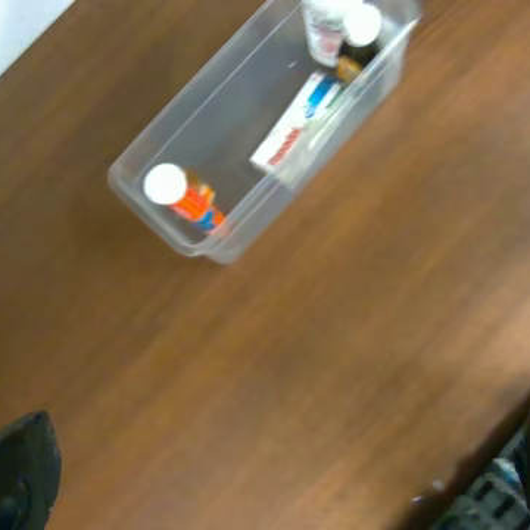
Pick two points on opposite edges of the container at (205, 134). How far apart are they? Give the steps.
Real span ~ 14.9 cm
Opposite edges: (218, 53), (328, 157)
Span in pixels = sqrt((328 - 218)**2 + (157 - 53)**2) = 151 px
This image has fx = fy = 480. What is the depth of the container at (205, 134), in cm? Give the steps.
Depth = focal length * real span / span in pixels = 480 * 14.9 / 151 = 47.4 cm
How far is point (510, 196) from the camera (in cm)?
48.5
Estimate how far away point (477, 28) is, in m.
0.533
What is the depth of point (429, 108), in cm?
52.1
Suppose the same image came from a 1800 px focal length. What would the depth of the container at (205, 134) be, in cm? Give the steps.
Depth = focal length * real span / span in pixels = 1800 * 14.9 / 151 = 177.6 cm
